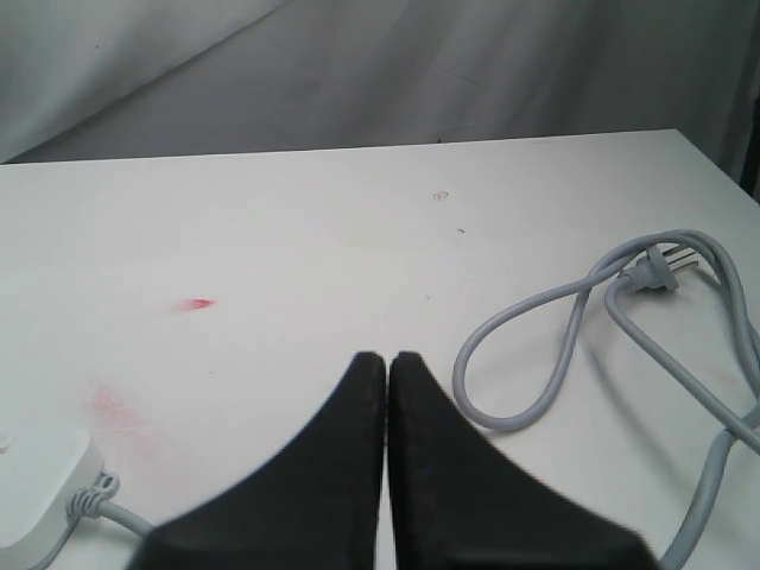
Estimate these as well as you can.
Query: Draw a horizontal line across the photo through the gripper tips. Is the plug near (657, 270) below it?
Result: No.
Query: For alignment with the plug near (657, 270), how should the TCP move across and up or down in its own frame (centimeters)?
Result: Move the gripper 19.0 cm right and 7.4 cm down.
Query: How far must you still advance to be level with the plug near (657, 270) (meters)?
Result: About 0.269 m.
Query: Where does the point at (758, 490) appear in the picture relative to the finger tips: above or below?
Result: The point at (758, 490) appears below the finger tips in the picture.
